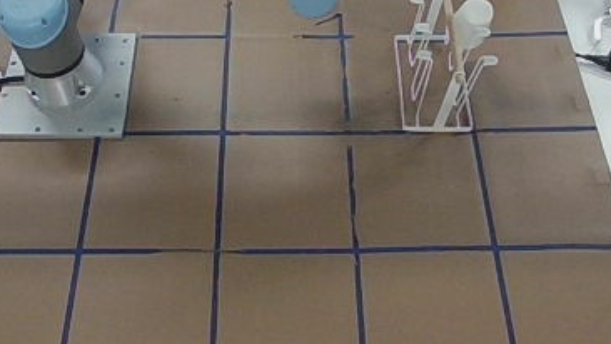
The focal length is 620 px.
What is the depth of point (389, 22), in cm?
131.3
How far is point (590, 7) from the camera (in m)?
1.43
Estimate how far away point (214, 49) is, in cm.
128.1
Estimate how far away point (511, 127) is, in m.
1.18
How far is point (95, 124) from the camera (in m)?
1.18
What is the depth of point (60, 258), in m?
1.06
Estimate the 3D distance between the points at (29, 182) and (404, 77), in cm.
74.7
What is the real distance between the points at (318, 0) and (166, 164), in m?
0.43
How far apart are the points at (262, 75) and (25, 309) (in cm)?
61.4
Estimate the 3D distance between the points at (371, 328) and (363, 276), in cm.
8.7
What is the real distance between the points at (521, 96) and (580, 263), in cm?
34.9
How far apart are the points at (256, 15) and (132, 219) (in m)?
0.53
